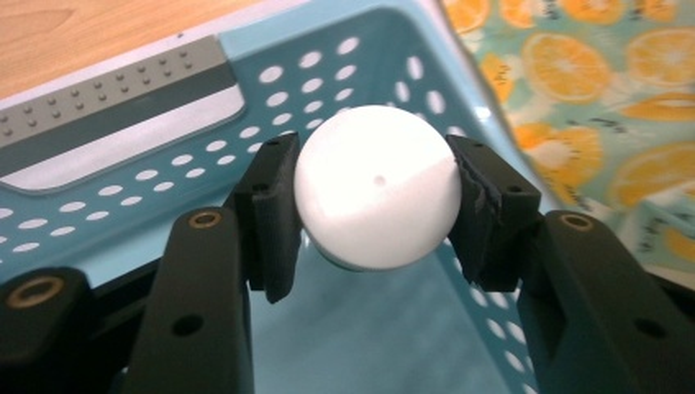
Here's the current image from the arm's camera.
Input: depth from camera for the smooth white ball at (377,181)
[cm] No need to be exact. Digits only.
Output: 9
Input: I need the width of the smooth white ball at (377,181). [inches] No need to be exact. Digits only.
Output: 2
